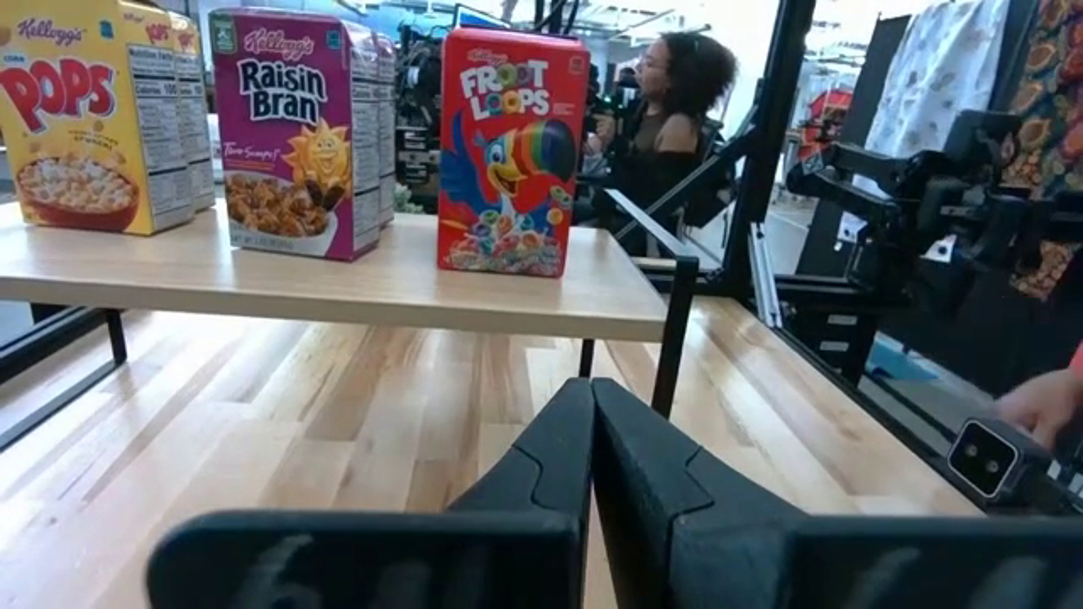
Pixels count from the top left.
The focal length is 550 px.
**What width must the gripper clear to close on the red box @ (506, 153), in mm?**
About 73mm.

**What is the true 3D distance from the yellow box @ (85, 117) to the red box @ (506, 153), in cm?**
approx 22.7cm

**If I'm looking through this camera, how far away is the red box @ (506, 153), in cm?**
28.8cm or so.

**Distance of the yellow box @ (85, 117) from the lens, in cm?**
Roughly 29.1cm from the viewpoint.

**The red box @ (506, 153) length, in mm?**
I'd say 123mm.

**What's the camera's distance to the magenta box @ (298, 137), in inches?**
The camera is 10.8in from the magenta box @ (298, 137).

